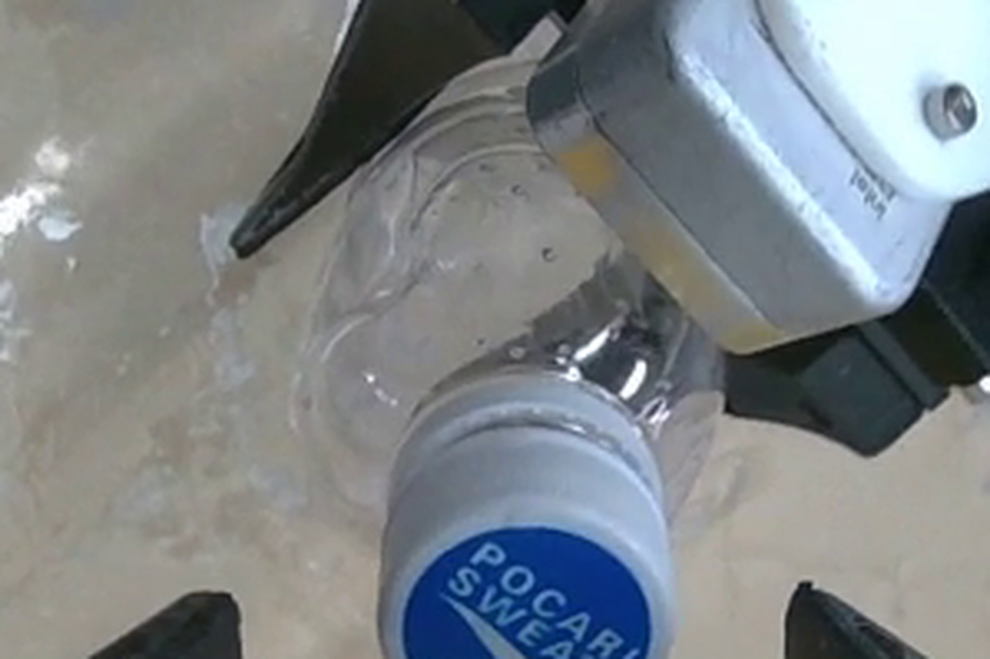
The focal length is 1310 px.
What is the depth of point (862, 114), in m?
0.129
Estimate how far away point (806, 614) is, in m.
0.141
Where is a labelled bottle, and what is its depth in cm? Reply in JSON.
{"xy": [504, 392], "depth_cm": 14.0}
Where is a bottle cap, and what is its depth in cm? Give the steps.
Position in the image: (528, 607)
Edges: (382, 556), (670, 556)
Span in the image = 670 - 382 = 288 px
Real span ~ 2.8 cm
Distance from the camera = focal length * real span / span in the image = 1310 * 2.8 / 288 = 12.7 cm
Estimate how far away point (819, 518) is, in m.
0.533
